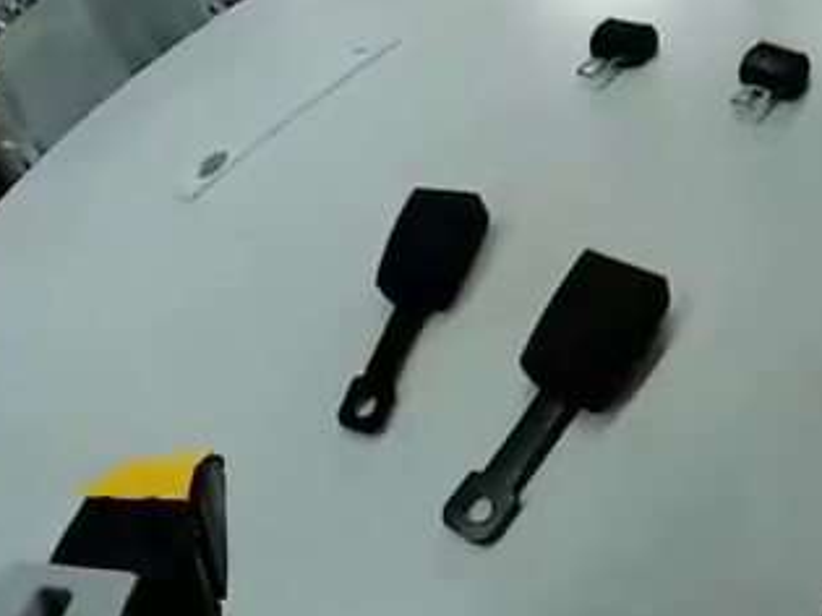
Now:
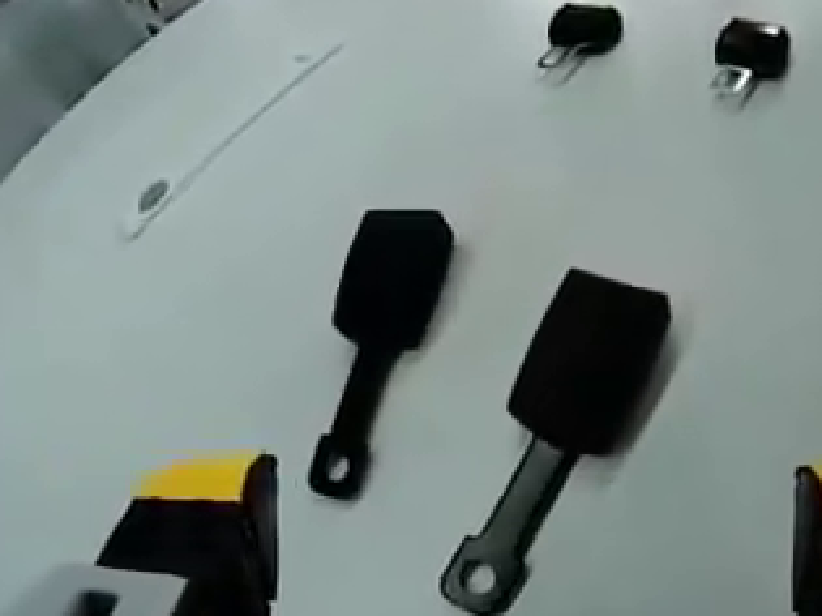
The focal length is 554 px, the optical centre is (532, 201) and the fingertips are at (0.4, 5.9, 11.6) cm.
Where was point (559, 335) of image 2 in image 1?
[570, 305]
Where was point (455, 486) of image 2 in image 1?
[467, 429]
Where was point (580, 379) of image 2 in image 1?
[585, 344]
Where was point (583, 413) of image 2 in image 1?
[585, 374]
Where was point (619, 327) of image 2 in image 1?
[623, 302]
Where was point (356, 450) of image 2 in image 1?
[384, 391]
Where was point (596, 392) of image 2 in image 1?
[598, 357]
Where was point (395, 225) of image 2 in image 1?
[438, 203]
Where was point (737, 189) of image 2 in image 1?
[745, 194]
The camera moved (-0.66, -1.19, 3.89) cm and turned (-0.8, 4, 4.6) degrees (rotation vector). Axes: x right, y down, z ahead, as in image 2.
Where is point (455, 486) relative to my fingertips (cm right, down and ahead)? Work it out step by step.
Match in image 1: (467, 429)
Lens distortion: too large to triangulate
Depth by eye ≈ 21.6 cm
Right of the camera ≈ -3.3 cm
Down from the camera ≈ 12.4 cm
Offset = (right, down, depth) - fingertips = (-3.3, 12.4, 21.6) - (0.4, 5.9, 11.6) = (-3.7, 6.5, 10.0) cm
Between the fingers? no
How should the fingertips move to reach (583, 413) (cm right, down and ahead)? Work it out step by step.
Match in image 1: (585, 374)
Lens distortion: too large to triangulate
Depth by eye ≈ 20.6 cm
Right of the camera ≈ 2.0 cm
Down from the camera ≈ 8.3 cm
Offset = (right, down, depth) - fingertips = (2.0, 8.3, 20.6) - (0.4, 5.9, 11.6) = (1.6, 2.4, 9.0) cm
Between the fingers? no
